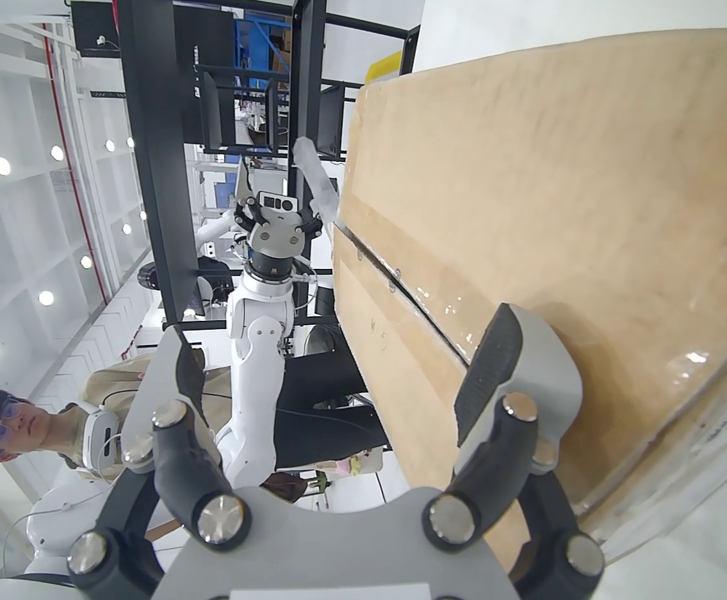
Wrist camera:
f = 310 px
Q1. Along the viewing direction, how far away is point [513, 191] (inches)? A rough figure will do. Tell me briefly.
A1. Approximately 5 inches.

Q2. Which sits in front relative to the camera, point [421, 449] or point [241, 45]? Tell me briefly.
A2. The nearer one is point [421, 449].

Q3. Estimate depth: point [412, 387]. Use inches. A rough figure will do. Tell me briefly.
A3. Its depth is about 8 inches.

Q4. How far does point [496, 371] lie from the point of view of this shot (inches)? A rough figure will do. Tell me briefly.
A4. That's 3 inches.

